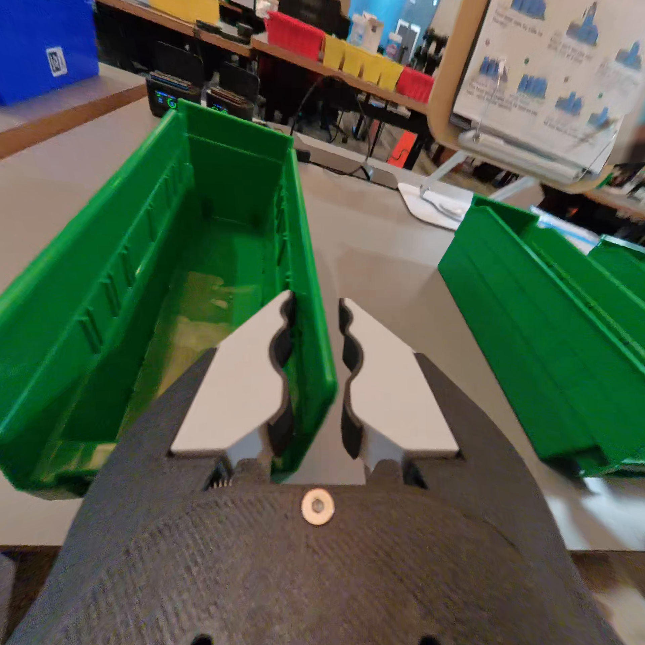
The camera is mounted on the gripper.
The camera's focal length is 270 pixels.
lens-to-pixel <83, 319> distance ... 11.3 centimetres
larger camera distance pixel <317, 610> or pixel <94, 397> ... pixel <94, 397>
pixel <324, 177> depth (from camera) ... 50.9 centimetres
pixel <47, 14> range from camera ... 36.4 centimetres
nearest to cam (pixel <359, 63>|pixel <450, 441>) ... pixel <450, 441>
